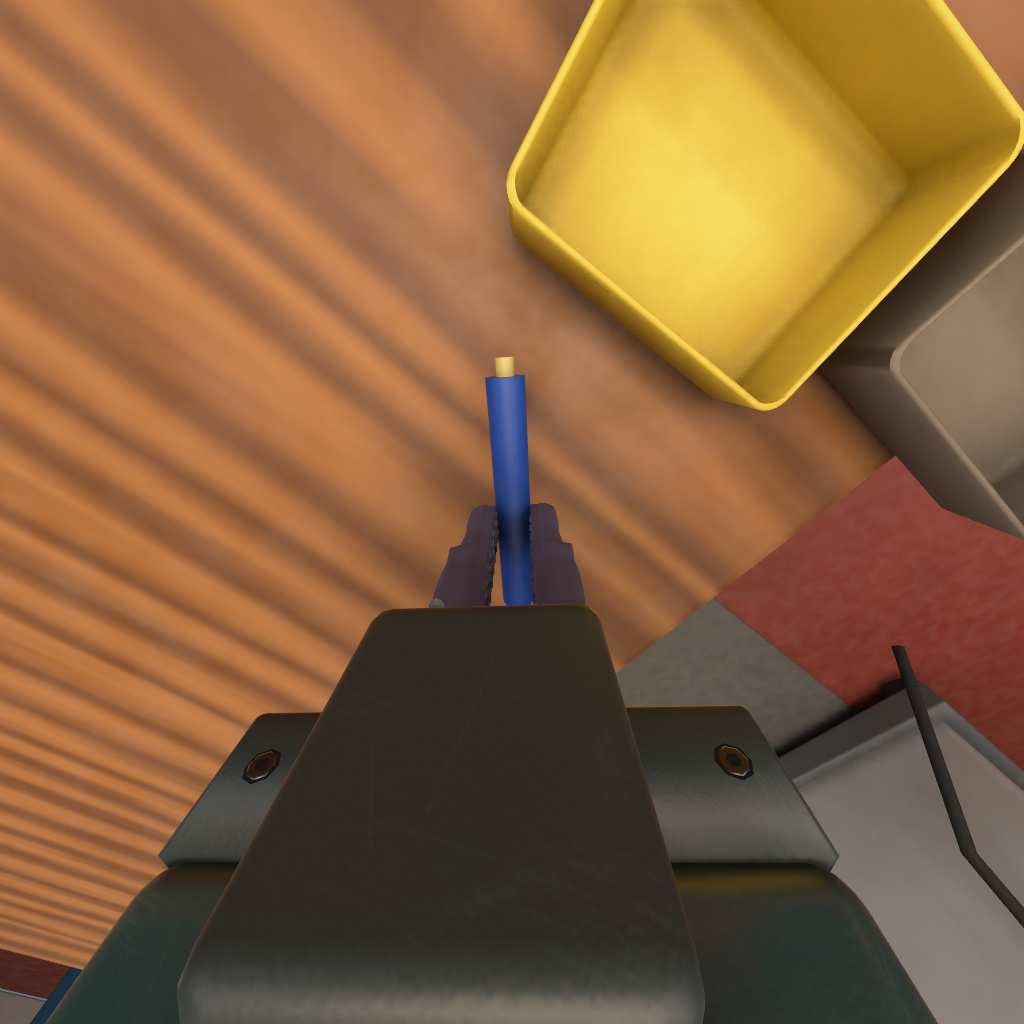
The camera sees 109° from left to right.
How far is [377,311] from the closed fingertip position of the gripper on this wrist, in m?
0.126

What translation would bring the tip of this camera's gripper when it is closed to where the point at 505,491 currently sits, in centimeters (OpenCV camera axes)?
(-0.4, -1.3, -1.2)

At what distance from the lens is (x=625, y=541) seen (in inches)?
9.22

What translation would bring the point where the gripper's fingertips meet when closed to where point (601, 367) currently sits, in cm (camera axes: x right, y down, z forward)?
(4.6, -8.0, 2.3)

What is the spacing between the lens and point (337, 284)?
0.587 feet

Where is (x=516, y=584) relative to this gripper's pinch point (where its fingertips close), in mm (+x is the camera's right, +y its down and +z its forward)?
(1, 31, 7)

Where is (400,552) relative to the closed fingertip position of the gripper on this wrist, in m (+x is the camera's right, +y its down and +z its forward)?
(-0.075, 0.023, 0.073)

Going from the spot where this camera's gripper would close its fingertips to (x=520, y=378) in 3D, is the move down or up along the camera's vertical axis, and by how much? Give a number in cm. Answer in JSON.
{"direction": "up", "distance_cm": 5.5}

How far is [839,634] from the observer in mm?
1220

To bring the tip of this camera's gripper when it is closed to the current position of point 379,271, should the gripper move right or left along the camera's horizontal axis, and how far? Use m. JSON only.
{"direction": "left", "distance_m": 0.065}

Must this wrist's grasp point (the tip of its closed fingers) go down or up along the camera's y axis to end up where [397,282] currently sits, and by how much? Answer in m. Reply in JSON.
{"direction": "up", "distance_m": 0.116}

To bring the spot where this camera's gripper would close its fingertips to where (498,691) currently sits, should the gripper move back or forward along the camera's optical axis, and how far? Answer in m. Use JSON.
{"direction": "back", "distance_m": 0.131}

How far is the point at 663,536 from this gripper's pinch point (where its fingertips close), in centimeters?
11.5

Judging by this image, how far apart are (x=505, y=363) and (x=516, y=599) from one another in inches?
4.24

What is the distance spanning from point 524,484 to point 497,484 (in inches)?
0.46

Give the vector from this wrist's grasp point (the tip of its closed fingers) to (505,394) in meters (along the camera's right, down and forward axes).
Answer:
(-0.003, -0.049, -0.029)

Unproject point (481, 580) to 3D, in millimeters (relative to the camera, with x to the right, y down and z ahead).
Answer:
(-9, 21, 112)

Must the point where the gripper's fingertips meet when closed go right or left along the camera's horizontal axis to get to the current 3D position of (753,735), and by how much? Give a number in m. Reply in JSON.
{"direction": "right", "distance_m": 0.035}

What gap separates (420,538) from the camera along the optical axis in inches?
9.33
